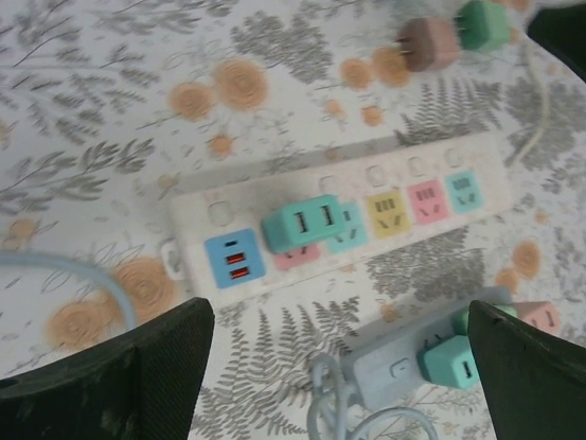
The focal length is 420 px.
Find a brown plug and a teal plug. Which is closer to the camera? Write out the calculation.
Brown plug: pixel (429, 45), depth ≈ 37.8 cm
Teal plug: pixel (309, 222), depth ≈ 25.2 cm
Compare the depths: 25.2 < 37.8
Answer: teal plug
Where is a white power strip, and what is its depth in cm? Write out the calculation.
Pixel: (404, 196)
Opposite edges: (332, 164), (354, 262)
Apparent span = √((354 − 332)² + (262 − 164)²) = 100 px
Actual span ≈ 7.6 cm
Depth = focal length × actual span / apparent span = 420 × 7.6 / 100 = 31.9 cm
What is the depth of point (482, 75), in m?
0.435
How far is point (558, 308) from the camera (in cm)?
44.7
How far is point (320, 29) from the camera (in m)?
0.358
